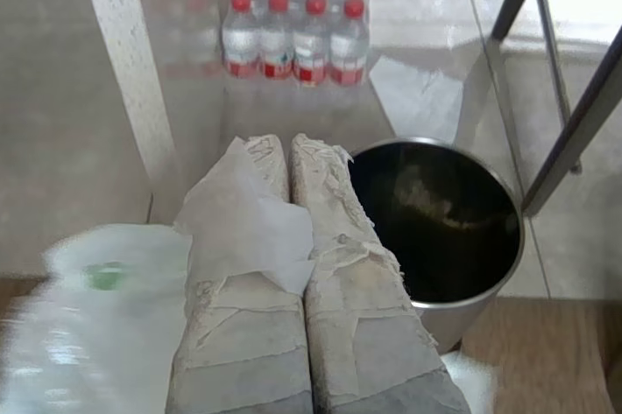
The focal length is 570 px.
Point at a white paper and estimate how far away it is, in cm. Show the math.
Location: (419, 92)
Edge pixels: (376, 92), (459, 115)
Apparent size = sqrt((459 - 376)^2 + (115 - 92)^2) = 86 px
True size: about 15.5 cm
Depth = focal length * true size / apparent size = 570 * 15.5 / 86 = 102.7 cm
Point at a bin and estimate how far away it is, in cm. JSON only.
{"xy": [434, 197], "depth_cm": 66.1}
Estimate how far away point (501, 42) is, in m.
1.14
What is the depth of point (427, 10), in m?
1.22
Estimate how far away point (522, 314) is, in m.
0.82
